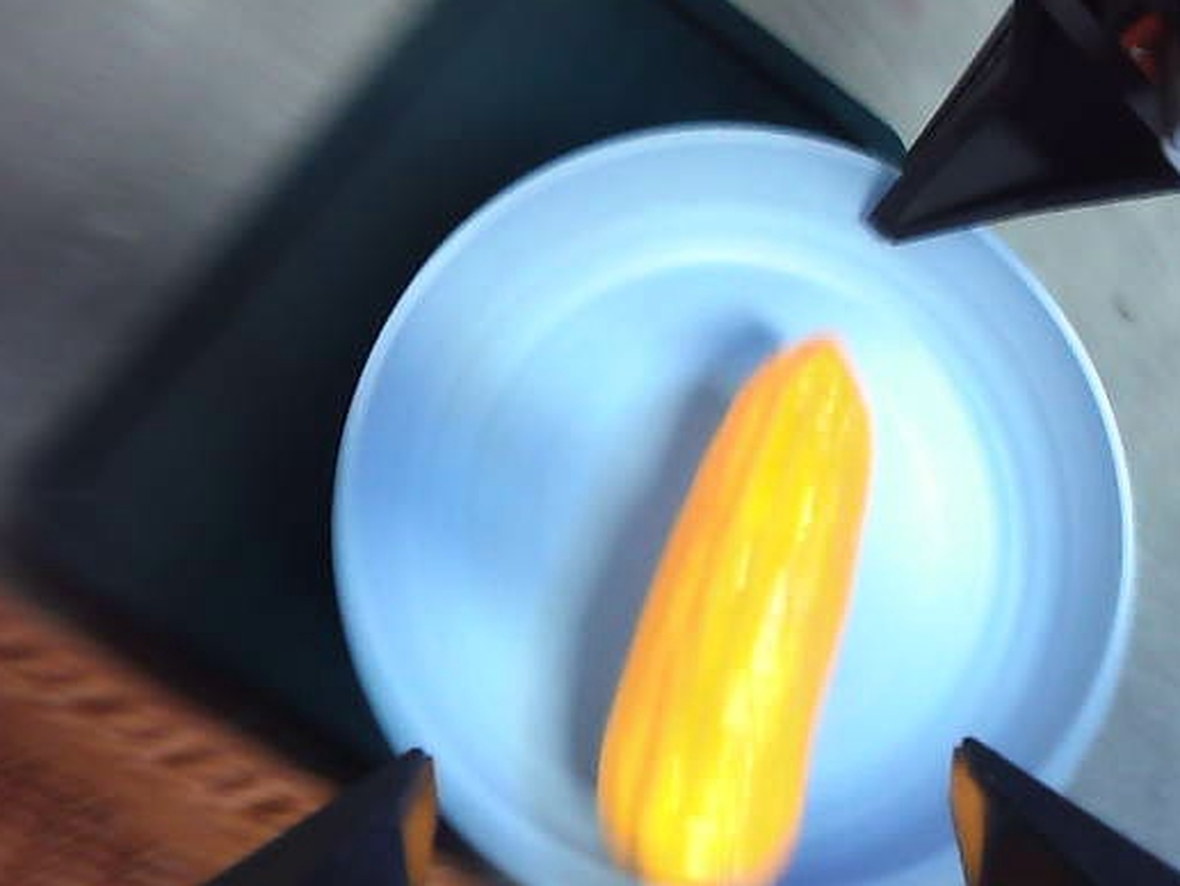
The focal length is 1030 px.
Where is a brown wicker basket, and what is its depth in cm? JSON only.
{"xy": [87, 752], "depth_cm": 24.5}
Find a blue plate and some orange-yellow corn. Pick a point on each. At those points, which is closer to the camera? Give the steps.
Blue plate: at (500, 501), depth ≈ 28.6 cm
Orange-yellow corn: at (738, 626), depth ≈ 24.2 cm
Comparison: 24.2 < 28.6
Answer: orange-yellow corn
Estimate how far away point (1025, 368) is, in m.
0.29
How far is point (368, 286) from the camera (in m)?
0.31
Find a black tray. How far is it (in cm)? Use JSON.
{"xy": [291, 316], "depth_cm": 30.9}
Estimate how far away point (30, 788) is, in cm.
27.6
